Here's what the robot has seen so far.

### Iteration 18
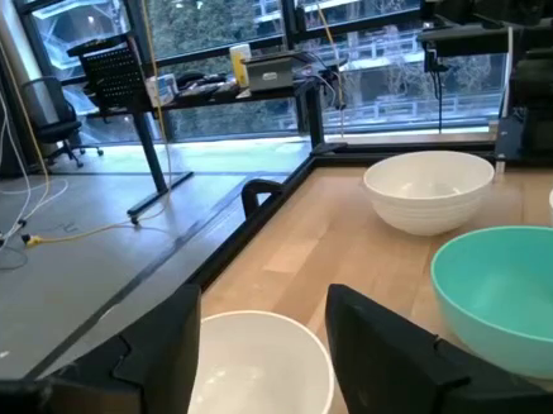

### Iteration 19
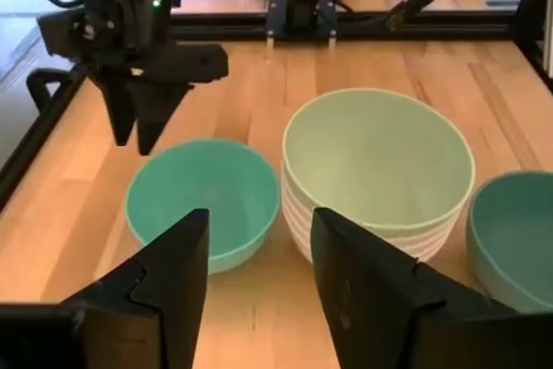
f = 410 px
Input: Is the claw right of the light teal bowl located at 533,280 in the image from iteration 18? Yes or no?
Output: no
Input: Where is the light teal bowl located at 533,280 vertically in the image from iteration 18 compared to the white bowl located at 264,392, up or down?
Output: up
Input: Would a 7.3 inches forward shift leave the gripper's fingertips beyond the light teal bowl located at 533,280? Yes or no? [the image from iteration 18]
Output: no
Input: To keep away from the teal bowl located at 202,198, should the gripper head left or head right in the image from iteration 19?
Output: right
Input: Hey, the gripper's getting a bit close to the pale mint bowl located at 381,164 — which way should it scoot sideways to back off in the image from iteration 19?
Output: left
